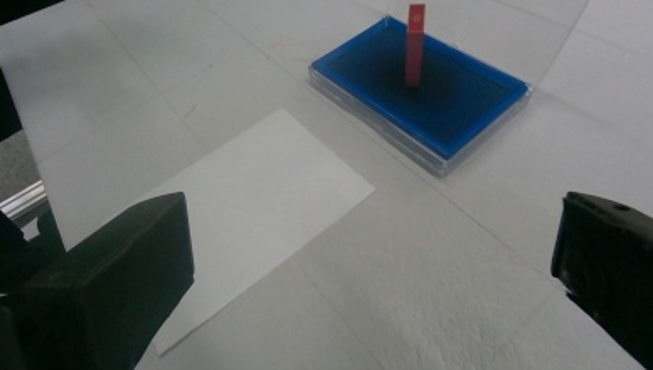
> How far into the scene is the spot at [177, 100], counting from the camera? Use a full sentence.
Relative to the camera, the spot at [177, 100] sits at a depth of 12 inches.
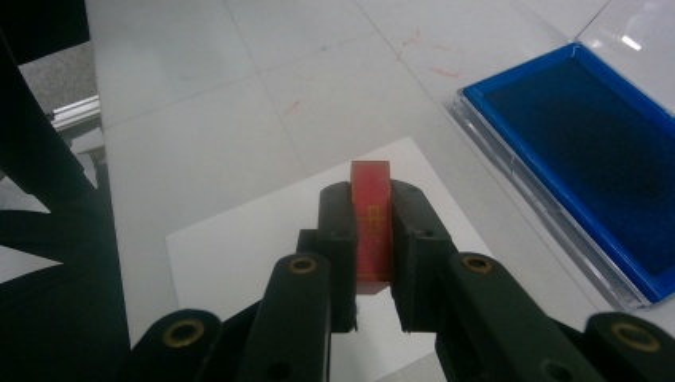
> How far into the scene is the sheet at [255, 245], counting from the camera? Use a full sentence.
Relative to the camera, the sheet at [255, 245] sits at a depth of 7 inches.
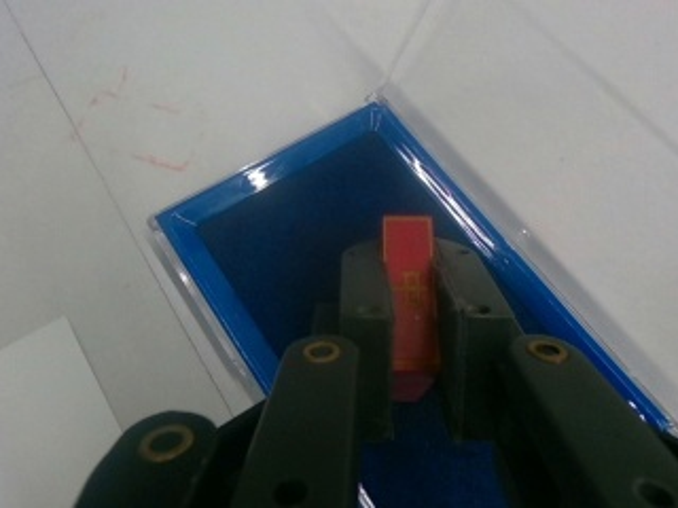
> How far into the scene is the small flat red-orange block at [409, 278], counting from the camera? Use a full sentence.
Relative to the camera, the small flat red-orange block at [409, 278] sits at a depth of 4 inches.
